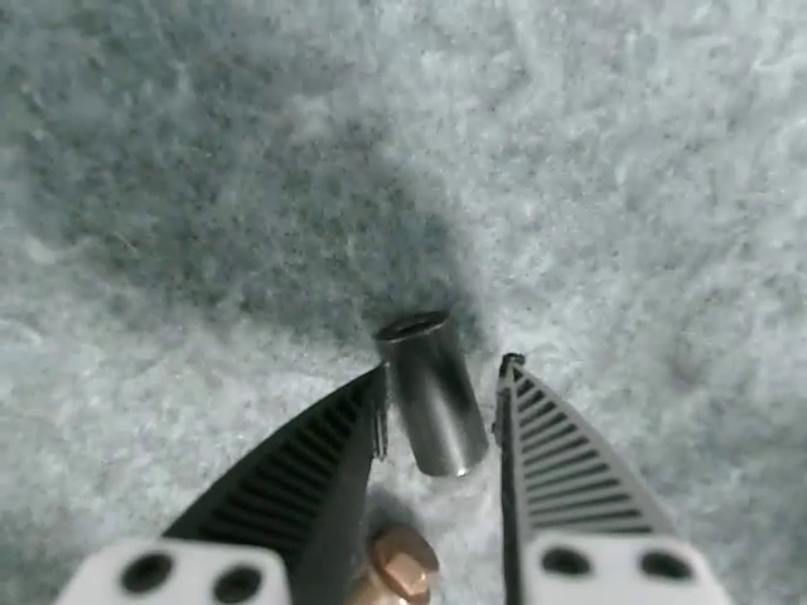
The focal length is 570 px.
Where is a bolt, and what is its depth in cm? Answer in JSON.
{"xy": [401, 565], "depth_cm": 13.1}
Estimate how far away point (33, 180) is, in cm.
12.0
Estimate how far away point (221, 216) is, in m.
0.126
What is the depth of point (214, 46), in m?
0.121
